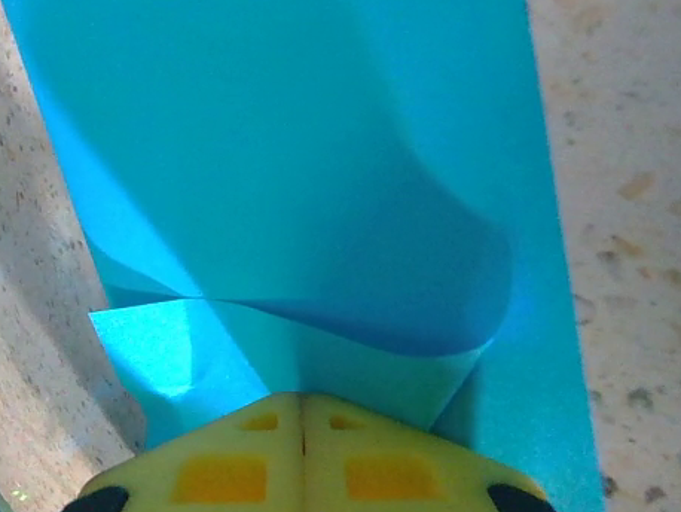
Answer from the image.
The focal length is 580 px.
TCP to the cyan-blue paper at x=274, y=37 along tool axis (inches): 0.4
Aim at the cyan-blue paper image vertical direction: up
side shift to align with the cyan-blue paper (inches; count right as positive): -0.2
